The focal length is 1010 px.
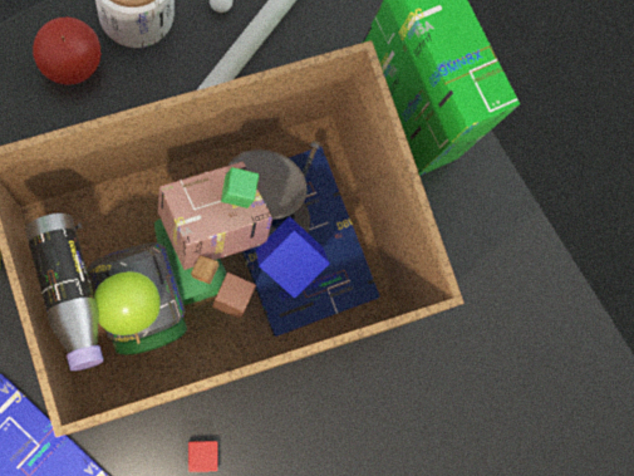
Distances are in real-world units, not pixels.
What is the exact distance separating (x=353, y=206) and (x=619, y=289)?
0.982m

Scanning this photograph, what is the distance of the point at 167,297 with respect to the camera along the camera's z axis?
3.259 ft

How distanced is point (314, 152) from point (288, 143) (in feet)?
0.139

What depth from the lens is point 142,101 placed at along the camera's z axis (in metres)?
1.140

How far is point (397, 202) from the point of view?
3.315ft

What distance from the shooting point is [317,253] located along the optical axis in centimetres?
98.6

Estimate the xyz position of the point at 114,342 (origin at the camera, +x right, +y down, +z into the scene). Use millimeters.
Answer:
(-203, 104, 1006)

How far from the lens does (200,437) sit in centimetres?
108.8

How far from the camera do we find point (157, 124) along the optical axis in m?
0.964

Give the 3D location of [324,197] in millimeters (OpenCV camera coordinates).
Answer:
(8, -45, 1126)

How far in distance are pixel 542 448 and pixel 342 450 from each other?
22.6cm

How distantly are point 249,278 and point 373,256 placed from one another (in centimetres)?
14.3

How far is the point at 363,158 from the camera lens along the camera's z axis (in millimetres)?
1087

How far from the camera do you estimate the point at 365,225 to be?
45.20 inches

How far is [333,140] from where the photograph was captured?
3.804 ft

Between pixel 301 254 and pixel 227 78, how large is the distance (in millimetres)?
261

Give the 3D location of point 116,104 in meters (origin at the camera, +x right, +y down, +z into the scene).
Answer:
(-0.227, -0.151, 1.135)
